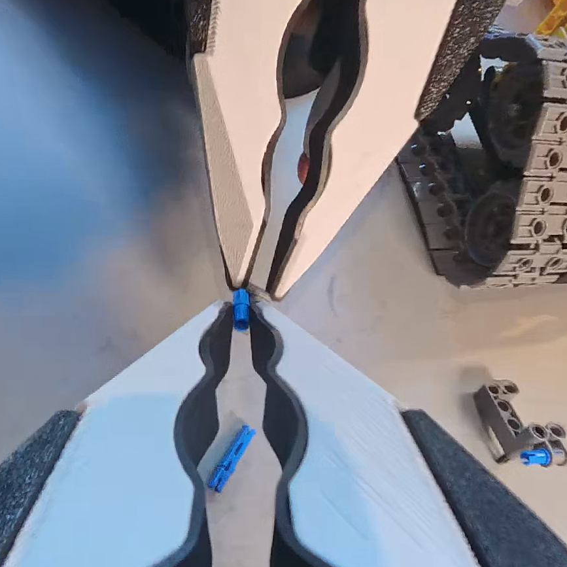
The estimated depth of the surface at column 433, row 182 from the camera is 261 mm.
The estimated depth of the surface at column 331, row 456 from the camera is 83 mm.
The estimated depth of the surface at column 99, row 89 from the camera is 228 mm.
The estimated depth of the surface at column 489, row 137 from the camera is 231 mm.
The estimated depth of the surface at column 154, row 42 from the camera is 253 mm.
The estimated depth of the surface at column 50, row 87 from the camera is 219 mm.
